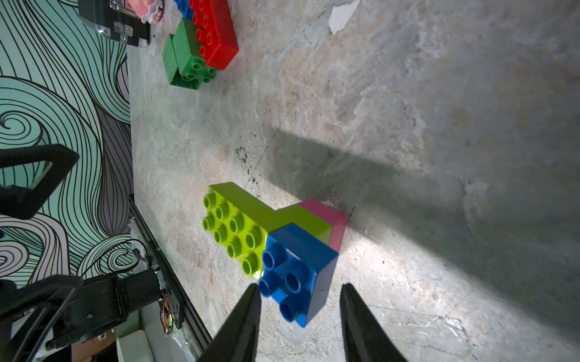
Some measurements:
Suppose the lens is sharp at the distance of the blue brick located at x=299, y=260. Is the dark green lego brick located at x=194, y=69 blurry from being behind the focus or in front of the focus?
behind the focus
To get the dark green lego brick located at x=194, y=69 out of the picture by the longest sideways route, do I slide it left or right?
right
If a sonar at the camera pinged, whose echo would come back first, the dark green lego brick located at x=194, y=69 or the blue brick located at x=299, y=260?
the blue brick
